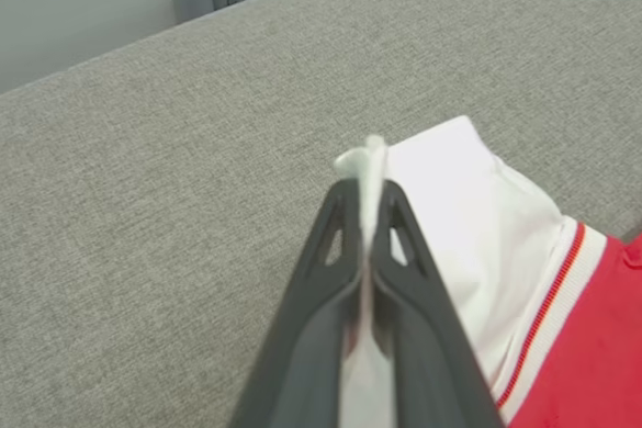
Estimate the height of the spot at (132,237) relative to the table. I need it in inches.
0.0 in
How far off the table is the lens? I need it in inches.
7.0 in
